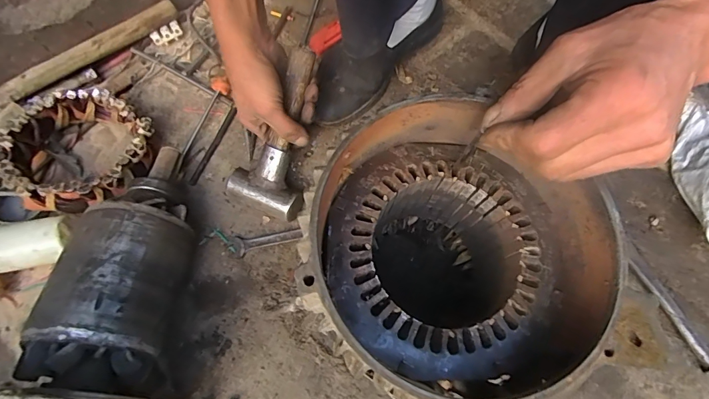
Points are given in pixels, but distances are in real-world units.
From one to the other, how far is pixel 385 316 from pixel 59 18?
22.56 inches

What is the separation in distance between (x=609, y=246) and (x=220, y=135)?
0.479 m

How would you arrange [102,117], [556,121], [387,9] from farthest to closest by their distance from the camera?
1. [102,117]
2. [387,9]
3. [556,121]

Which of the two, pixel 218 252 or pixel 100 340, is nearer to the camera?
pixel 100 340

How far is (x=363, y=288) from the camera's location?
0.895 feet

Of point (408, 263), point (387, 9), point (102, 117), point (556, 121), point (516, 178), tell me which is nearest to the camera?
point (556, 121)

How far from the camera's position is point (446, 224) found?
15.59 inches

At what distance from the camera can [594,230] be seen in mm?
256

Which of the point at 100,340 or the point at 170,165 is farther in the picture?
the point at 170,165

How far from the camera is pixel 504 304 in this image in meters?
0.274

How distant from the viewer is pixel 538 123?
0.672ft

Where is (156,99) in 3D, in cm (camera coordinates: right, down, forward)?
(-29.1, -14.8, 57.8)

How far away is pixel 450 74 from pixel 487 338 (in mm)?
414

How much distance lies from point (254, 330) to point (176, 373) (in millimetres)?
96

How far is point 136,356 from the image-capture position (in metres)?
0.351

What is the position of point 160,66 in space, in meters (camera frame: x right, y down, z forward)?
(-0.289, -0.199, 0.585)

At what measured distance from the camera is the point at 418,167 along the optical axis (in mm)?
310

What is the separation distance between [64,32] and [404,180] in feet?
1.711

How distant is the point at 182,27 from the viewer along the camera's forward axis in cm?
59.9

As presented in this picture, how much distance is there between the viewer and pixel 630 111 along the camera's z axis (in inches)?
7.28

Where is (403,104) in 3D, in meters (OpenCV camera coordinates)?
(0.035, -0.065, 0.260)

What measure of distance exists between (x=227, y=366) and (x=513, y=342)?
1.039ft
